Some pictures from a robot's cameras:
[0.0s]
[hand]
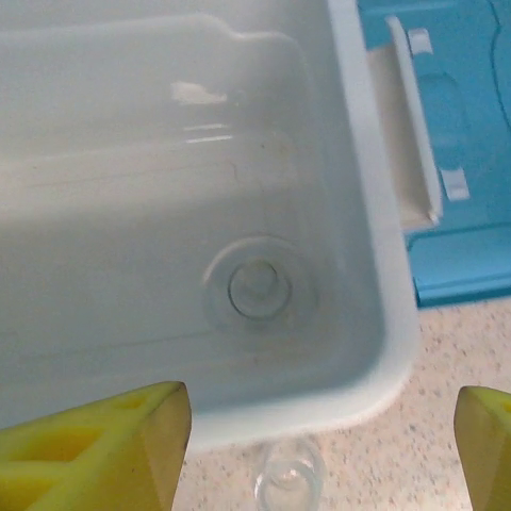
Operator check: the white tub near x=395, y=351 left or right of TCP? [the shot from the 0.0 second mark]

right

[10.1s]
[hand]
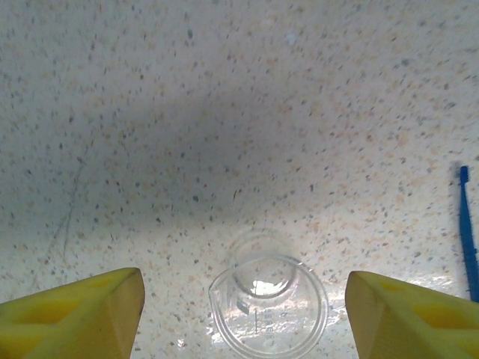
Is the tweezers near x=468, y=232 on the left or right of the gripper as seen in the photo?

right

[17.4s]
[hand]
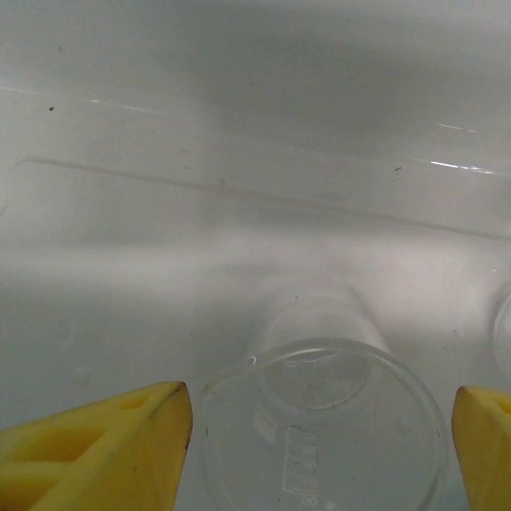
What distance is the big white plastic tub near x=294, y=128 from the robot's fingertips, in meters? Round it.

0.09 meters

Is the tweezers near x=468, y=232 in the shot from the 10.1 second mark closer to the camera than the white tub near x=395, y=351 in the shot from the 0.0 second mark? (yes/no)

no

